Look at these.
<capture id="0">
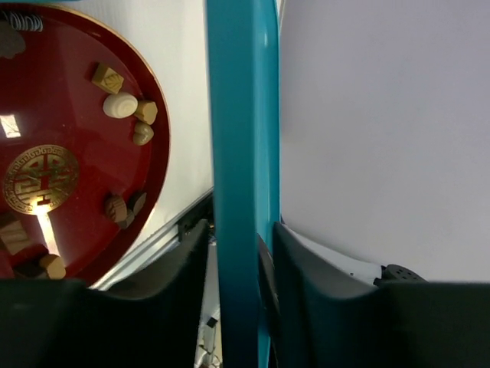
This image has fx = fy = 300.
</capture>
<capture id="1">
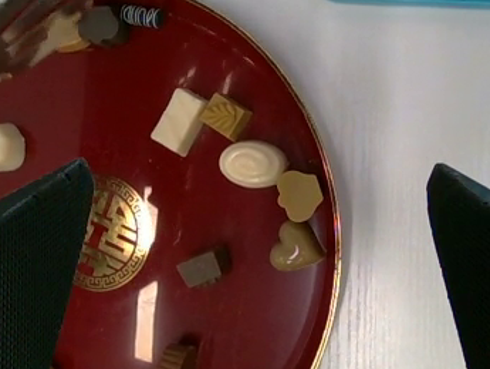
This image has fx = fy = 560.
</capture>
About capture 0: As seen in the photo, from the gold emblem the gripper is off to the right.
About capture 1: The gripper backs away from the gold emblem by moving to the right.
